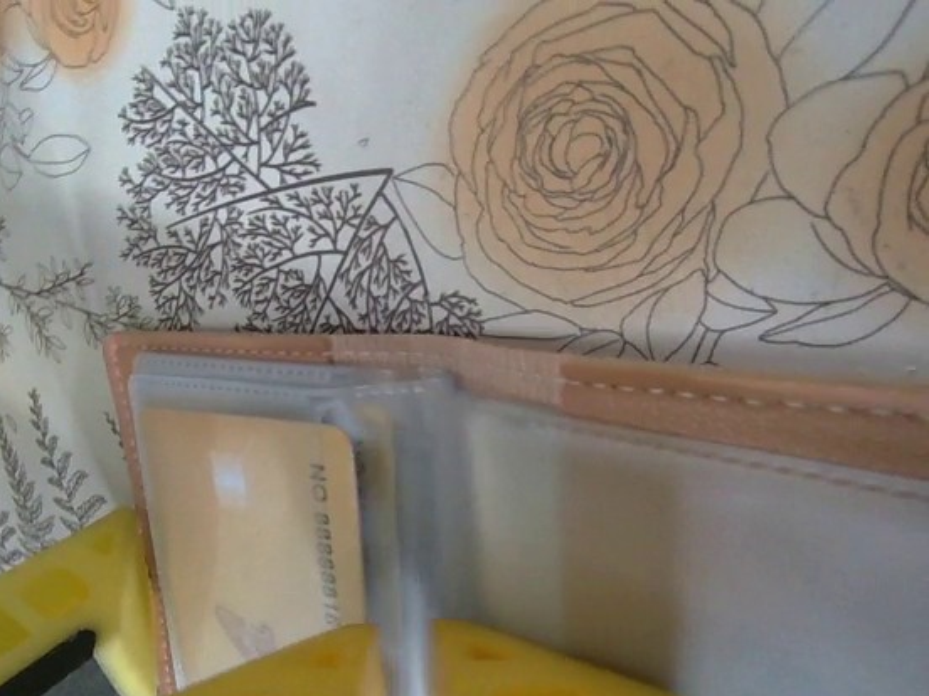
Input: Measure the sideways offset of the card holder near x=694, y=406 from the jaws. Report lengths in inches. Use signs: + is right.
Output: +1.4
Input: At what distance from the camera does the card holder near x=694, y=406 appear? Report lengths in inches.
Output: 3.1
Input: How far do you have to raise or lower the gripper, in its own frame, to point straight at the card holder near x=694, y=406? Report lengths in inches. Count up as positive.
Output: +1.5
